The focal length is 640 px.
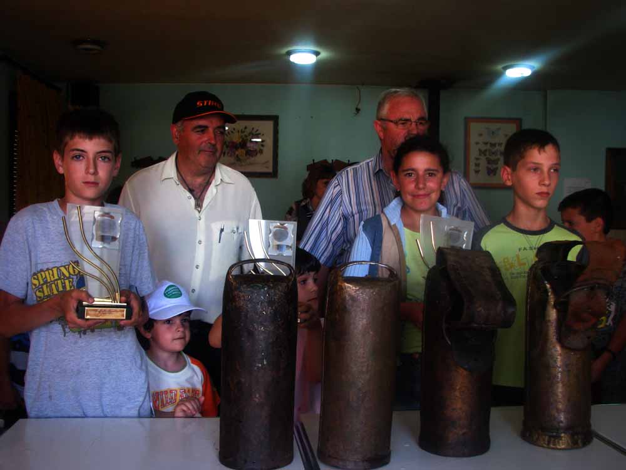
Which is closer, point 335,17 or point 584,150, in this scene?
point 335,17

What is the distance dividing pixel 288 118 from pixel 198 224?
384 cm

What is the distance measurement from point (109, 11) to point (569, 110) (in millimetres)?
4609

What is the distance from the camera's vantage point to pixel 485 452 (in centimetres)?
129

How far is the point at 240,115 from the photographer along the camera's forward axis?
6238 mm

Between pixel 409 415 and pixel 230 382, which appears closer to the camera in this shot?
pixel 230 382

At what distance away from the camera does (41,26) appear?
4383 mm

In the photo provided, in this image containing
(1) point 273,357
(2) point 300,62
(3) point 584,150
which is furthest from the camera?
(3) point 584,150

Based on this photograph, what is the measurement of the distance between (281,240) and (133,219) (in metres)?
0.64

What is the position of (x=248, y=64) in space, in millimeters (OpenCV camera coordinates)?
(-547, -1455, 5441)

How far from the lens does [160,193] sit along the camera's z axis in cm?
267

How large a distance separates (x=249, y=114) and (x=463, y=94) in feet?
7.08

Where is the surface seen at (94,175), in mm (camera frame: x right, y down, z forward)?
(-585, -160, 1706)

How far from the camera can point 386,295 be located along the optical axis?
1.19 m

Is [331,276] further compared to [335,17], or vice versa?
[335,17]

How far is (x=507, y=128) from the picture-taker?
6492mm

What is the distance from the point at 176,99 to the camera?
20.6 ft

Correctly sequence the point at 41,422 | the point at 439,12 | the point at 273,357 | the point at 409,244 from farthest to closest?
the point at 439,12, the point at 409,244, the point at 41,422, the point at 273,357

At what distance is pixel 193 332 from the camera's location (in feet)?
8.43

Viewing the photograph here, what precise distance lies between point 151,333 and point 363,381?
3.99ft

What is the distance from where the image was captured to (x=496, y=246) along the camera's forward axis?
6.24 feet

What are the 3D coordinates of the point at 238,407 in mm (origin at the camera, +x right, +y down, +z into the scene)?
(-137, 318, 1181)

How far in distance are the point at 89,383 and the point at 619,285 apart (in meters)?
2.29
